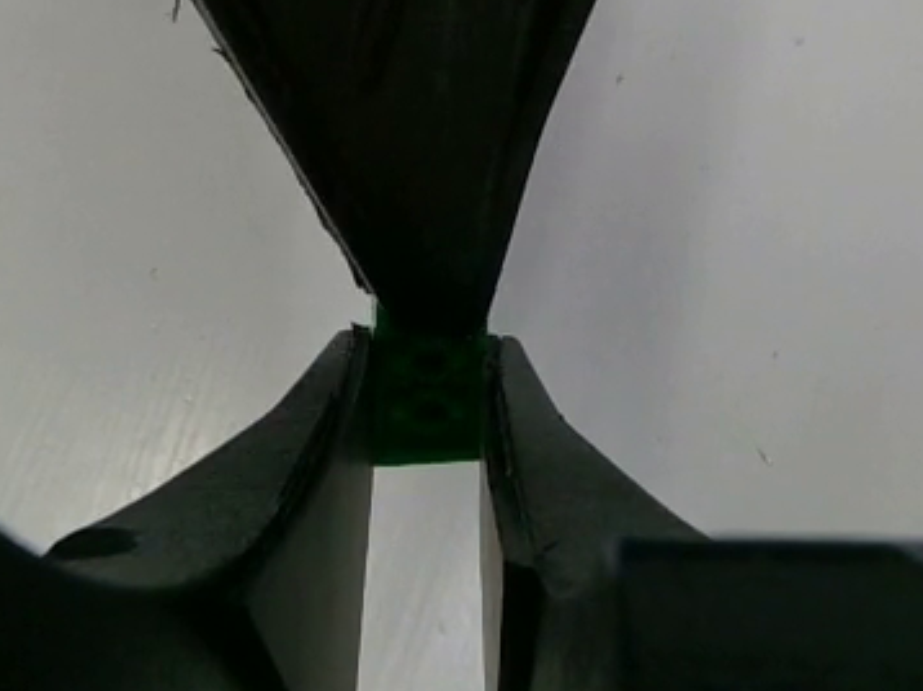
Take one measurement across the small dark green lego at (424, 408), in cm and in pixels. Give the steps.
True span ≈ 1.8 cm
Endpoints: (421, 462), (429, 336)
Apparent span = sqrt((429 - 421)^2 + (462 - 336)^2) = 126 px
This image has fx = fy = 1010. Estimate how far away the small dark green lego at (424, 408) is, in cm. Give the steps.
Depth = focal length * true span / apparent span = 1010 * 1.8 / 126 = 14.4 cm
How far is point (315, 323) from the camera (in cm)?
32.6
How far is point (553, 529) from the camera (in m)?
0.079
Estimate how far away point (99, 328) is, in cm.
31.8
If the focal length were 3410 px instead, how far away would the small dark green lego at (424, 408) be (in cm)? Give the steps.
Depth = focal length * true span / apparent span = 3410 * 1.8 / 126 = 48.7 cm
